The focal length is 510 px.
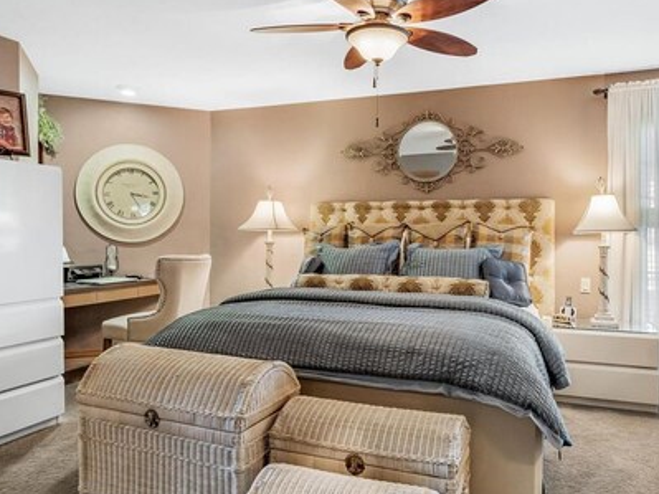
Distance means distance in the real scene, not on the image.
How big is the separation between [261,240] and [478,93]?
2530 mm

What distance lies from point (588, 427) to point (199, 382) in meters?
2.43

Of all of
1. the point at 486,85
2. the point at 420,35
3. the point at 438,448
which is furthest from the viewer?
the point at 486,85

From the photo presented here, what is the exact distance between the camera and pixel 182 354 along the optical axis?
228 centimetres

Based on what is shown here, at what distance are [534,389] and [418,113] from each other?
10.3 ft

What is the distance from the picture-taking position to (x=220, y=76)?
4.22m

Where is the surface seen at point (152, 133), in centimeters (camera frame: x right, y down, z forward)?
(-173, -112, 520)

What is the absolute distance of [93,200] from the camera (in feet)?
16.2

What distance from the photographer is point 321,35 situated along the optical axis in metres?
3.32

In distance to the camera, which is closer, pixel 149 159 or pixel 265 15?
pixel 265 15

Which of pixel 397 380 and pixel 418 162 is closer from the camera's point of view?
pixel 397 380

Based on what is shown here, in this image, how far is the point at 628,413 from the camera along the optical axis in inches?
128

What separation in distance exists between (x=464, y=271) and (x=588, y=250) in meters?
1.25

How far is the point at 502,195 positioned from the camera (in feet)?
13.9

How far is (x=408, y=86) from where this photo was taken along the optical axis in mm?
4383

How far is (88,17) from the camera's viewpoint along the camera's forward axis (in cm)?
315

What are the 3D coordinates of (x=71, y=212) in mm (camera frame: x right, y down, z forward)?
(-2340, -315, 4873)

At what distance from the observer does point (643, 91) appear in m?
3.67

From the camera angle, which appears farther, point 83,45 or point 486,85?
point 486,85

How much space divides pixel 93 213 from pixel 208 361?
131 inches

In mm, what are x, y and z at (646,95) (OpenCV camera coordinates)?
(2399, -1146, 3660)

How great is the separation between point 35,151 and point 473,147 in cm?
345

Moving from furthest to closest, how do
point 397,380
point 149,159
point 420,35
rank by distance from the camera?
point 149,159 > point 420,35 > point 397,380
